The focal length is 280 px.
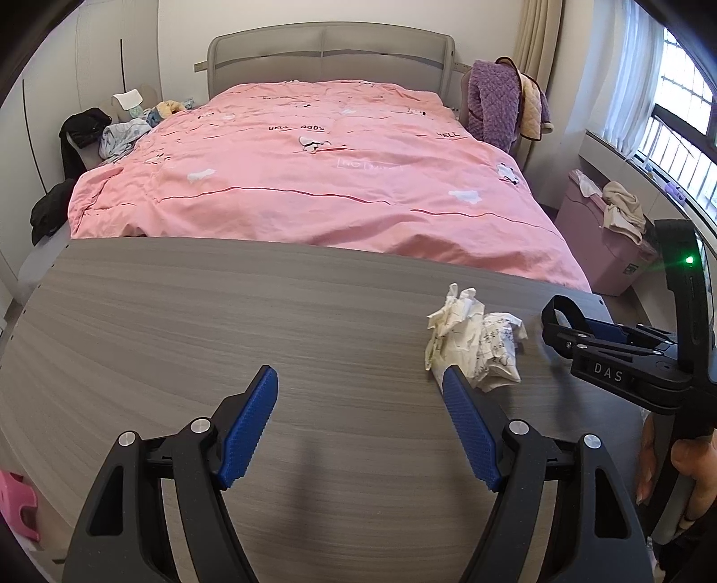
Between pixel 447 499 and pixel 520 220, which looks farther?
pixel 520 220

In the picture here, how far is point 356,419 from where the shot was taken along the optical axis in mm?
157

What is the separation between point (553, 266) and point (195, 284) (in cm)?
55.0

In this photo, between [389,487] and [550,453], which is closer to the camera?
[550,453]

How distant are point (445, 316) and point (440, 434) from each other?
7.5 cm

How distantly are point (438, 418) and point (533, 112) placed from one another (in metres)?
1.493

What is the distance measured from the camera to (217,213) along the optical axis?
41.7cm

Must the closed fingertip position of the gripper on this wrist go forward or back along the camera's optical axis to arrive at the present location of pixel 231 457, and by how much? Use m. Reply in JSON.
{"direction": "back", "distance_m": 0.065}

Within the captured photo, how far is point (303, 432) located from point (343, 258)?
0.150 metres

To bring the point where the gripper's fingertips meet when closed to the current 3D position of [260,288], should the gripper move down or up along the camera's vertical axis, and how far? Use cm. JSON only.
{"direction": "up", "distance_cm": 4.9}

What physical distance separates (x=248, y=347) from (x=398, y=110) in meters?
1.329

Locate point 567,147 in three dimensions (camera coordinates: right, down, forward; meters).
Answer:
(1.410, -1.079, 1.229)

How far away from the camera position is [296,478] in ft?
0.428

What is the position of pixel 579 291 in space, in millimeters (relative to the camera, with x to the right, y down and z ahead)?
(258, -17, 248)

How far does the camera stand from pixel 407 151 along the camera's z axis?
629 mm

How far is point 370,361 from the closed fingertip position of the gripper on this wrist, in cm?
5.2

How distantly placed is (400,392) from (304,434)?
6.6cm

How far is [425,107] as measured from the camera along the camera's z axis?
48.19 inches

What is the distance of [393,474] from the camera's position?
0.136 meters

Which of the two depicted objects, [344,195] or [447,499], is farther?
[344,195]

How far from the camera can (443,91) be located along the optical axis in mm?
1481

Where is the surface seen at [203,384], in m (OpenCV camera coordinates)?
(-0.105, 0.052, 0.159)

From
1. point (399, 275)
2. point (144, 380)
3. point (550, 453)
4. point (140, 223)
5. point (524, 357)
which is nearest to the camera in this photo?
point (550, 453)

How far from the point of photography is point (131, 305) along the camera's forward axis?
0.191 meters

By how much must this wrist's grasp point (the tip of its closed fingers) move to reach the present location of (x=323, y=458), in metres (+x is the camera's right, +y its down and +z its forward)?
(-0.020, 0.052, 0.009)

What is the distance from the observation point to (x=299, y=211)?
425 mm

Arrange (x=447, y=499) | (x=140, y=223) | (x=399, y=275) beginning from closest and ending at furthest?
(x=447, y=499)
(x=399, y=275)
(x=140, y=223)
